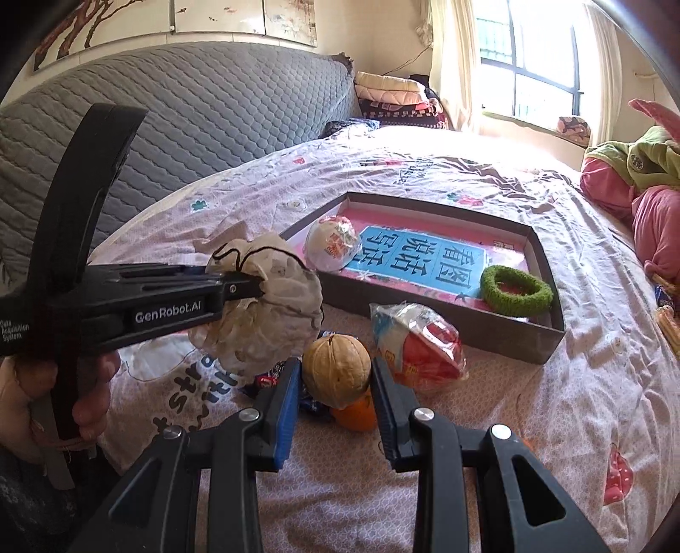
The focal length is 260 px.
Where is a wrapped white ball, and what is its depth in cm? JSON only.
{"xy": [333, 249], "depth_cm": 25.1}
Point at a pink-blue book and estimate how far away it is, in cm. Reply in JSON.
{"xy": [417, 260], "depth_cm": 28.4}
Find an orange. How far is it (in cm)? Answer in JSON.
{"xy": [355, 414], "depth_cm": 14.7}
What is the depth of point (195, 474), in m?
0.056
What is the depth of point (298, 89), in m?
0.967
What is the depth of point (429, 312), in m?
0.158
